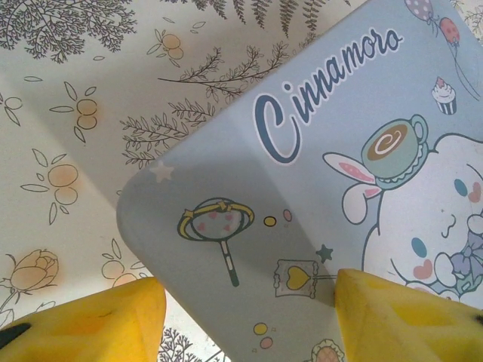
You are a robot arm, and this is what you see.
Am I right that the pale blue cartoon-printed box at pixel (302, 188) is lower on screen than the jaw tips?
No.
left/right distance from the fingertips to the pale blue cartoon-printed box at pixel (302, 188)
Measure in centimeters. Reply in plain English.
To be in line with the pale blue cartoon-printed box at pixel (302, 188), the fingertips should slide 1.7 cm to the right.
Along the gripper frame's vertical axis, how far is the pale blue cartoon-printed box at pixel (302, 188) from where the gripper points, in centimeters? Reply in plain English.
The TCP, moving up or down in the tool frame to center on the pale blue cartoon-printed box at pixel (302, 188), needs to go 2.7 cm up.
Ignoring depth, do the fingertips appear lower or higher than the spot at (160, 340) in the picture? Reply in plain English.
The fingertips are higher in the picture.
